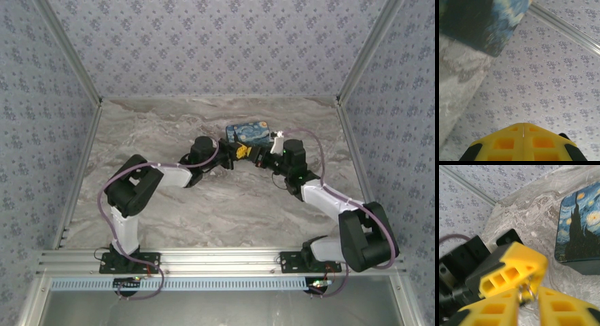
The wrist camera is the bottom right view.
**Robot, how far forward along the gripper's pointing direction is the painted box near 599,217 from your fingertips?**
10.7 cm

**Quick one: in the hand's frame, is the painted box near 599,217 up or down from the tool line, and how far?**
Up by 2.5 cm

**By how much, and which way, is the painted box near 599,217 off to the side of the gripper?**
Right by 9.6 cm

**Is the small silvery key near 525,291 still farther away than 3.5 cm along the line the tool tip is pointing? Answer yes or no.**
No

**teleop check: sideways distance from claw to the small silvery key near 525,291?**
Left by 0.2 cm

